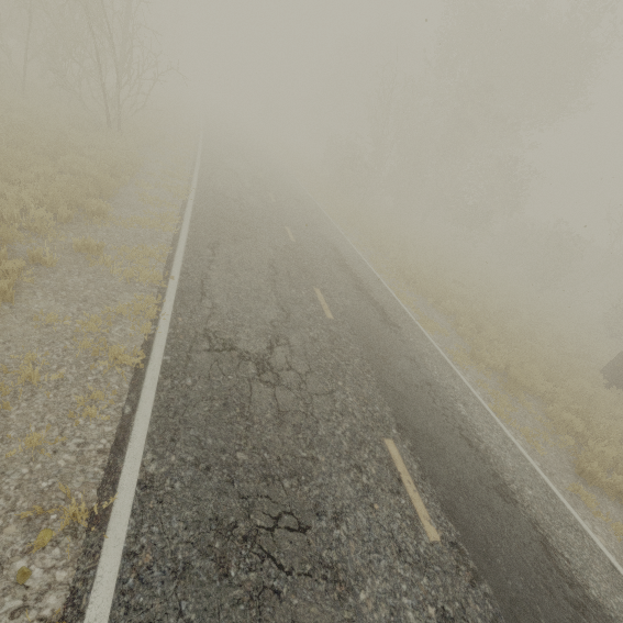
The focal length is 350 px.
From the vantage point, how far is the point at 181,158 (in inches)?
680

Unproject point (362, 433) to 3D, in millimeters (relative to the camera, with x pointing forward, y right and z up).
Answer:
(5486, 776, -1897)

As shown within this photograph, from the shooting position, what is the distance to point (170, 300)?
653cm

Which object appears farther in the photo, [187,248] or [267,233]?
[267,233]

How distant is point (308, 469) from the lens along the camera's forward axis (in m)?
4.49

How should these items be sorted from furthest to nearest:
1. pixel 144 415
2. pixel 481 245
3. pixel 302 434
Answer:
pixel 481 245 > pixel 302 434 > pixel 144 415

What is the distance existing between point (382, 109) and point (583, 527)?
25795mm

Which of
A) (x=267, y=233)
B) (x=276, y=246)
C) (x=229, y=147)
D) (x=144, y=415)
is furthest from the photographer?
(x=229, y=147)

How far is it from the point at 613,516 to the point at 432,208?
97.3 feet

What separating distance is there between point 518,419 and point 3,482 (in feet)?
32.2

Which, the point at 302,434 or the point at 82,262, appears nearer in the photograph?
the point at 302,434

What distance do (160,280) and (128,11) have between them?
65.3 ft

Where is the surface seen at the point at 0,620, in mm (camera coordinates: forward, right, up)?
(2475, -2287, -2269)

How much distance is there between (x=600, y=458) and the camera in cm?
816

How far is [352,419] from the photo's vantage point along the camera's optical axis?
18.6 ft

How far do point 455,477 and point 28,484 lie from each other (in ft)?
18.2

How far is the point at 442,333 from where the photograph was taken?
38.4 ft

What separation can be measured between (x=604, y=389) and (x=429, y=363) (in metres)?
8.38

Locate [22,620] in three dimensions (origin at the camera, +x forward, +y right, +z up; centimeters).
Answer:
(251, -215, -230)

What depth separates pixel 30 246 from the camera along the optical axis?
6.36 m

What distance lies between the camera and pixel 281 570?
11.1 ft

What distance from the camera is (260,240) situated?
1121 cm

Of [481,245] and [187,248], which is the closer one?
[187,248]
